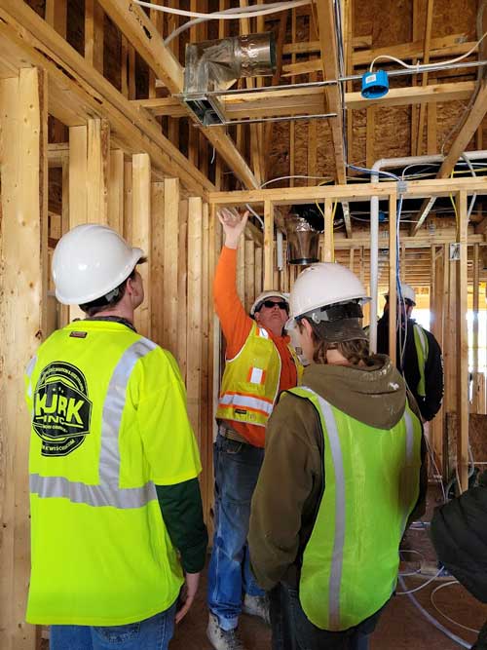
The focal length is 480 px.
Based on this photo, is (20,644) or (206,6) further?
(206,6)

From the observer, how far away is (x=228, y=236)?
7.71ft

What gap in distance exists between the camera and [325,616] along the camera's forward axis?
1293 millimetres

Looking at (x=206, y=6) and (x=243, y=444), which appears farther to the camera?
(x=206, y=6)

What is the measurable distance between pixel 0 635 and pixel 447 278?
5118mm

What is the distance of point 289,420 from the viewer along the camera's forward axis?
3.99 feet

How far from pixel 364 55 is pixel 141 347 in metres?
4.49

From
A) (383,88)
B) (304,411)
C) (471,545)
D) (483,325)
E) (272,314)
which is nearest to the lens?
(471,545)

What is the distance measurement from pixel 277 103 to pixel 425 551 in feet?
11.2

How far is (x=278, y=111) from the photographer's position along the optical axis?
2.42 meters

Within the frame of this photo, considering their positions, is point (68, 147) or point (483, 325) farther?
point (483, 325)

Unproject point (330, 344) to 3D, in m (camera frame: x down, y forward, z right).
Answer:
(0.06, 1.41, 0.26)

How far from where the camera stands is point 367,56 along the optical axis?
4.58m

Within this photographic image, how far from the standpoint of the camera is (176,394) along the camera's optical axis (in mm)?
1270

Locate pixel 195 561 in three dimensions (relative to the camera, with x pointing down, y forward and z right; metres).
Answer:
(0.66, 1.34, -0.14)

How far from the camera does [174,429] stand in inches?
49.4

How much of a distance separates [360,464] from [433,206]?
4.15 m

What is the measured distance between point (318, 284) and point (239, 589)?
1.71m

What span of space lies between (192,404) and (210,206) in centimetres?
148

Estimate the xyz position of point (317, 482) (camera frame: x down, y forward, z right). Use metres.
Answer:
(0.41, 1.23, 0.19)

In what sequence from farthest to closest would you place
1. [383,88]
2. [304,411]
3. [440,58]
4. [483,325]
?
[483,325] > [440,58] > [383,88] > [304,411]

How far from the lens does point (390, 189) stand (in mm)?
3338

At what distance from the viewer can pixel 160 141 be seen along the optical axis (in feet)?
8.44
